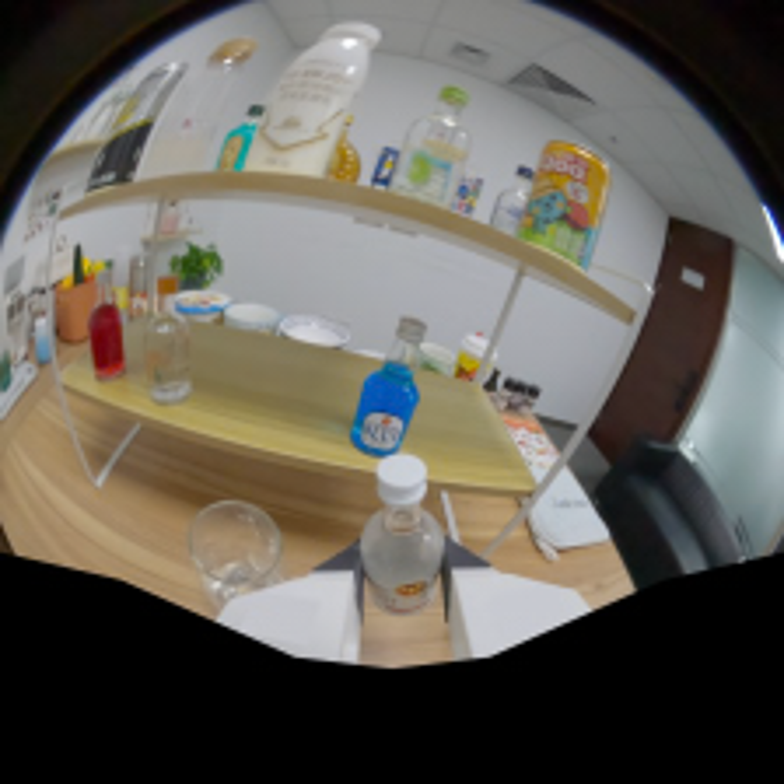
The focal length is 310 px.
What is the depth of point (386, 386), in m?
0.198
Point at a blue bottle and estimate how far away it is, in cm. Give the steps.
Position in the image: (390, 397)
Edge pixels: (374, 452), (411, 320)
Size in pixels = √((411 - 374)² + (452 - 320)²) = 137 px
Real size ≈ 9.5 cm
Distance = focal length · real size / size in pixels = 310 · 9.5 / 137 = 21.5 cm
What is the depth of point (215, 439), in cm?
18.7
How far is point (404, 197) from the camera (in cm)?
12.2
